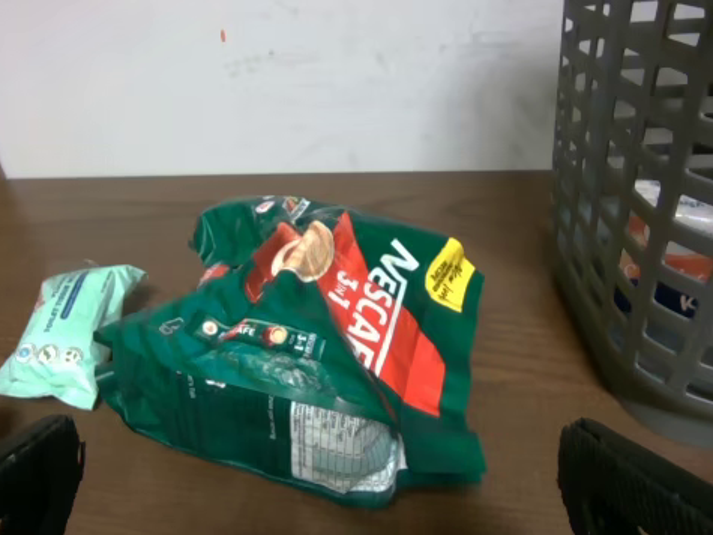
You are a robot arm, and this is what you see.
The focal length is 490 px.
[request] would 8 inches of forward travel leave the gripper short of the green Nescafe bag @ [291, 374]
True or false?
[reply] False.
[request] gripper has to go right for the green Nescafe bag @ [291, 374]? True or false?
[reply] False.
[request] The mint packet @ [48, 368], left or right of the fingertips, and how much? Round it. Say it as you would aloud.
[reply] Seven inches to the left.
